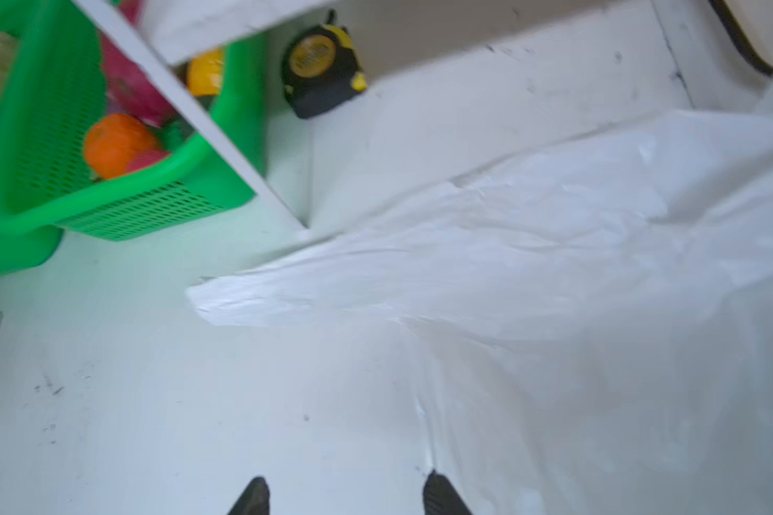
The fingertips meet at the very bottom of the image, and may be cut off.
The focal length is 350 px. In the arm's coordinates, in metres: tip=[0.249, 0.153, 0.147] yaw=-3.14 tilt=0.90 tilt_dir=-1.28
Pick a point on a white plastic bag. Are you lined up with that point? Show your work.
White plastic bag: pixel (595, 467)
Going straight down, the gripper lands at: (420, 467)
Gap right in the picture ~ 0.091 m
Gap up in the picture ~ 0.001 m
Picture right, in the arm's axes = (cos(yaw), sin(yaw)) = (cos(-3.14), sin(-3.14)) = (-1.000, -0.002)
Picture up, in the arm's axes = (-sin(yaw), cos(yaw)) = (0.002, -1.000)
Move = gap right * picture right + gap up * picture up = 0.091 * (-1.000, -0.002) + 0.001 * (0.002, -1.000) = (-0.091, -0.001) m
New position = tip + move = (0.249, 0.153) + (-0.091, -0.001) = (0.158, 0.152) m
Length of the move = sqrt((-0.091)**2 + (-0.001)**2) = 0.091 m
Lined up (within 0.02 m)? 0.091 >= 0.02, so no
